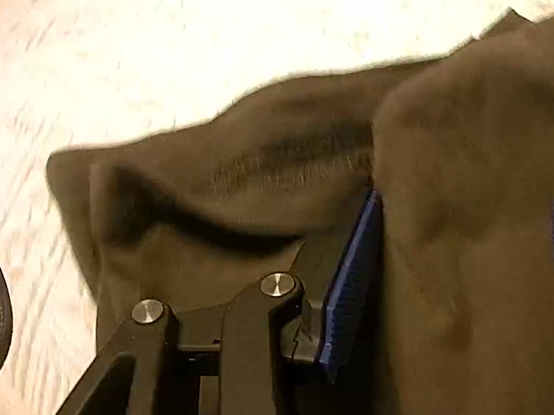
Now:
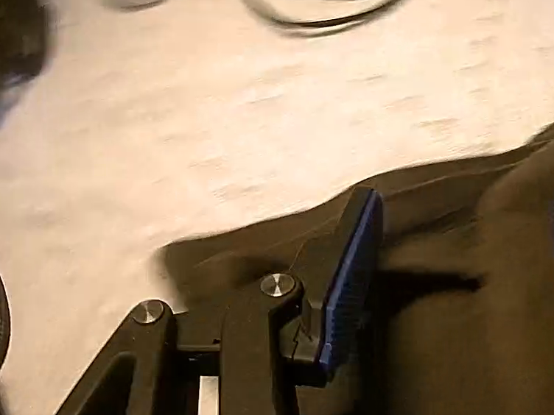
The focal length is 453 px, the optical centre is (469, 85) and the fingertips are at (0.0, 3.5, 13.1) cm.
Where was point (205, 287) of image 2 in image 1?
[83, 197]
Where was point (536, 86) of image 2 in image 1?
[466, 2]
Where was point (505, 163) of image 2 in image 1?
[418, 71]
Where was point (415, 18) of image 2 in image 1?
out of view
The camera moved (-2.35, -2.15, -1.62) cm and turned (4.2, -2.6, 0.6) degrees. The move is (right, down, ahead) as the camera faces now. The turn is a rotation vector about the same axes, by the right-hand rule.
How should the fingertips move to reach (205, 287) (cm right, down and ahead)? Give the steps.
In image 1: (83, 197)
Lens distortion: too large to triangulate
Depth ~ 11.2 cm
Right of the camera ~ -8.1 cm
Down from the camera ~ 6.2 cm
From the fingertips = (right, down, depth) - fingertips = (-8.1, 6.2, 11.2) - (0.0, 3.5, 13.1) = (-8.1, 2.7, -1.9) cm
Between the fingers? no
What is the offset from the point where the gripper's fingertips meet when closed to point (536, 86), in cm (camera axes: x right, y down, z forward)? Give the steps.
In image 1: (466, 2)
Lens distortion: small
Without the rotation = (466, 2) rotated by (-4.2, 2.6, -0.6) degrees = (486, 36)
Parallax in x = 486 - 536 = -50 px
Pixels from centre = 486 - 469 = 17 px
Depth = (focal length * move right - pixels from centre * move ahead) / parallax = (453 * (-2.35) - 17 * (-1.62)) / (-50) = (-1064.55 - (-27.54)) / (-50) = -1037.01 / (-50) = 20.7 cm
Right of the camera = (x - centre x) * depth / focal length = (536 - 469) * 20.7 / 453 = 3.1 cm
Down from the camera = (y - centre y) * depth / focal length = (86 - 85) * 20.7 / 453 = 0.0 cm
From the fingertips = (right, down, depth) - fingertips = (3.1, 0.0, 20.7) - (0.0, 3.5, 13.1) = (3.1, -3.5, 7.6) cm
Between the fingers? no
